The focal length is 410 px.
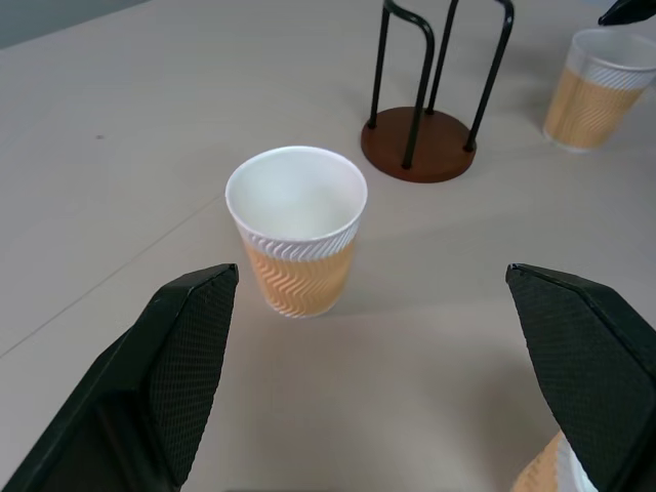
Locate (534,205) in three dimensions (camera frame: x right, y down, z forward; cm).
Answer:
(16.6, -3.4, 32.4)

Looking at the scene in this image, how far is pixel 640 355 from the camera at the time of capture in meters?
0.061

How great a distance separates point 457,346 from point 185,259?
0.634ft

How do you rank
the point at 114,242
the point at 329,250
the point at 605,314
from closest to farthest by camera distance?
the point at 605,314, the point at 329,250, the point at 114,242

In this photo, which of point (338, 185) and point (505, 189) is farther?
point (505, 189)

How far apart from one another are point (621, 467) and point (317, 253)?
0.144 meters

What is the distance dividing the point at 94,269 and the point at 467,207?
283 millimetres

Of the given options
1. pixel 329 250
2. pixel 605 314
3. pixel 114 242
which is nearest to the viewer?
pixel 605 314

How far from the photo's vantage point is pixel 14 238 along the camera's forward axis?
0.979 ft

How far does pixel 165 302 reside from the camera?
7.3cm

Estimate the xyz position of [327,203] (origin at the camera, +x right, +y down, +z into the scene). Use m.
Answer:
(0.000, -0.025, 0.234)

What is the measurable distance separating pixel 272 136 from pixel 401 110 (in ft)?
0.425

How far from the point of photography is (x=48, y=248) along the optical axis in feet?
0.960

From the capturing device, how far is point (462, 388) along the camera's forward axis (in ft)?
0.756

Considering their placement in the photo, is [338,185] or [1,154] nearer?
[338,185]

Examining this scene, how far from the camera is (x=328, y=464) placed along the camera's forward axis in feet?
0.675

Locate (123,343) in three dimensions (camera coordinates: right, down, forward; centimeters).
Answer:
(-3.3, 1.6, 6.4)

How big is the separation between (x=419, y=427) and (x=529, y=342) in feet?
0.479

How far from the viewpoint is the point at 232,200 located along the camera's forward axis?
204 millimetres

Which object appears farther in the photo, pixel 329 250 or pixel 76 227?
pixel 76 227

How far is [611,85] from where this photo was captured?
0.315m

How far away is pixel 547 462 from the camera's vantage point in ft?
0.462
